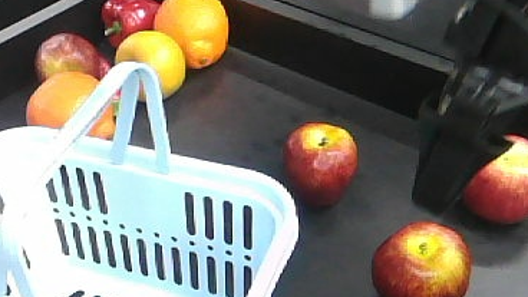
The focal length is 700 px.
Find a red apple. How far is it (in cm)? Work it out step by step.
Position in the image: (421, 266)
Endpoints: (372, 269), (471, 269)
Apparent span = 471 - 372 = 99 px
Actual span ~ 7.5 cm
Depth = focal length * actual span / apparent span = 700 * 7.5 / 99 = 53.0 cm
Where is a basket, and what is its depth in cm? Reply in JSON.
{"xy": [83, 273], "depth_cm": 66.3}
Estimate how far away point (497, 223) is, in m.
0.667
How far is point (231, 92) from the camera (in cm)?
86.6
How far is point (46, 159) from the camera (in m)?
0.393
